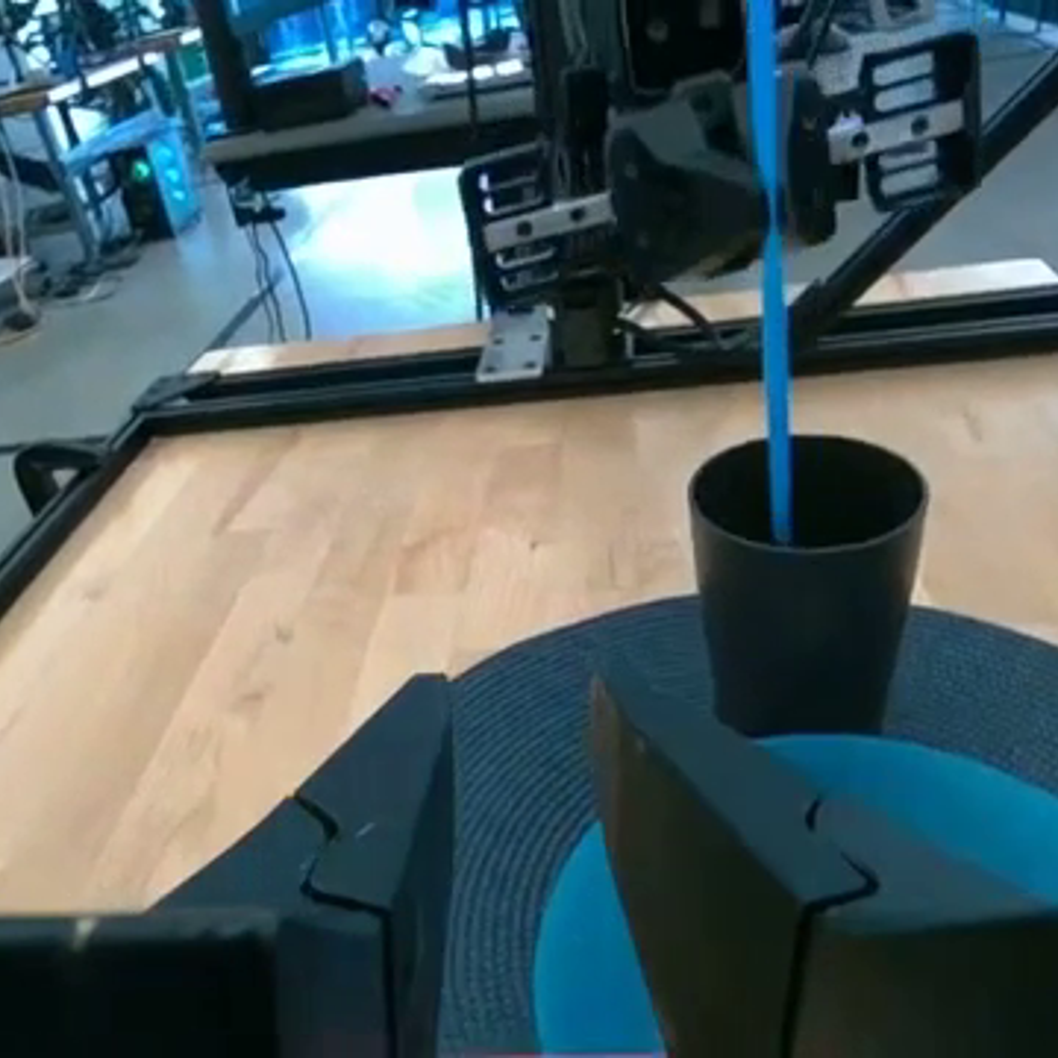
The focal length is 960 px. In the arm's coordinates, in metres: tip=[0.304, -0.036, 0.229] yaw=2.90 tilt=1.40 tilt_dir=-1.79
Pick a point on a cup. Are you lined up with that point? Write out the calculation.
Cup: pixel (809, 574)
Going straight down, the gripper lands: below the image
Gap right in the image ≈ 0.095 m
Gap up in the image ≈ 0.165 m
Image right, in the arm's axes = (cos(yaw), sin(yaw)) = (cos(2.90), sin(2.90)) = (-0.971, 0.239)
Image up, in the arm's axes = (-sin(yaw), cos(yaw)) = (-0.239, -0.971)
Move = gap right * image right + gap up * image up = 0.095 * (-0.971, 0.239) + 0.165 * (-0.239, -0.971) = (-0.132, -0.138) m
New position = tip + move = (0.304, -0.036) + (-0.132, -0.138) = (0.172, -0.174) m
Distance to move = sqrt((-0.132)^2 + (-0.138)^2) = 0.191 m
Lined up (within 0.02 m)? 0.191 >= 0.02, so no
